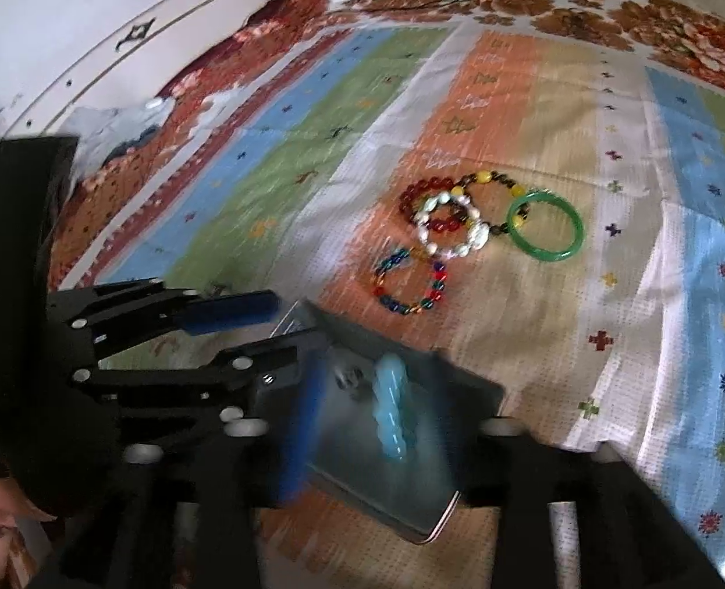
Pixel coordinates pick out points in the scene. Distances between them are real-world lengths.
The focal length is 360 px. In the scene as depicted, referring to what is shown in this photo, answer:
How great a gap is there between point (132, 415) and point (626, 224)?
0.375 meters

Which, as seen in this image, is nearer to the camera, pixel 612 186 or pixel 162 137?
pixel 612 186

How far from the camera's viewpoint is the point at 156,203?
0.453 meters

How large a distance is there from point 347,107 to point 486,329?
0.373 meters

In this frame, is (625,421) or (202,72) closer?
(625,421)

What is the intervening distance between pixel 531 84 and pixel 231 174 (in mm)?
441

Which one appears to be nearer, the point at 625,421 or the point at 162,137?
the point at 625,421

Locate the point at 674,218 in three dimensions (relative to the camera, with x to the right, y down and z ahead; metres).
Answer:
(0.307, -0.071, 0.247)

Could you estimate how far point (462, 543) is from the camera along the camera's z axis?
7.04 inches

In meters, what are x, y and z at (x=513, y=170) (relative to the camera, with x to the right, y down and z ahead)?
(0.155, -0.128, 0.330)

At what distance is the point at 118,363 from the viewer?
306 millimetres

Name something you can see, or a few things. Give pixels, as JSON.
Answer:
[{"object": "green bangle", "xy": [545, 226]}, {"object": "grey metal tray", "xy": [474, 390]}, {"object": "yellow-and-brown bead bracelet", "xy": [491, 182]}, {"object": "pale blue bead bracelet", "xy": [395, 412]}, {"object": "red bead bracelet", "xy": [409, 203]}, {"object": "multicoloured bead bracelet", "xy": [411, 281]}]

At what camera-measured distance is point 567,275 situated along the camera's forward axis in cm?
26.1

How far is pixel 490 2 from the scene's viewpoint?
58.2 centimetres

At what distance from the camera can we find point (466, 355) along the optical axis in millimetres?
250

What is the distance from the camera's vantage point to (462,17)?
0.574m

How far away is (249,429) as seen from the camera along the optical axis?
0.076 m

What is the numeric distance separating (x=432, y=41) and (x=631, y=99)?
0.366 m
